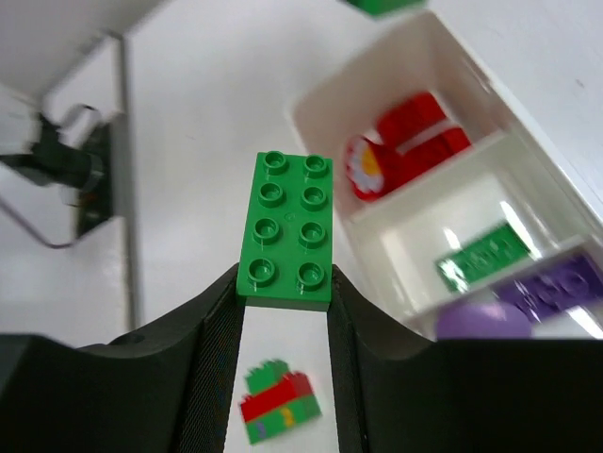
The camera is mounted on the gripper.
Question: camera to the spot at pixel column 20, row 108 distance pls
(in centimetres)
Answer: 47.6cm

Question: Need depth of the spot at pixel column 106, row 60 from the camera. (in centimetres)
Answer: 70.5cm

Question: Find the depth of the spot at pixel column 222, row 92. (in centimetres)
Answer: 52.0cm

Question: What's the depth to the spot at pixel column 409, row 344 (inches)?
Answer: 2.9in

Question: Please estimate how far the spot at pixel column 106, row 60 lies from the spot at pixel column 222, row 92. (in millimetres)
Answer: 349mm

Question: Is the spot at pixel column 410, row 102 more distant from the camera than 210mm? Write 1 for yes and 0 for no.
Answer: 1

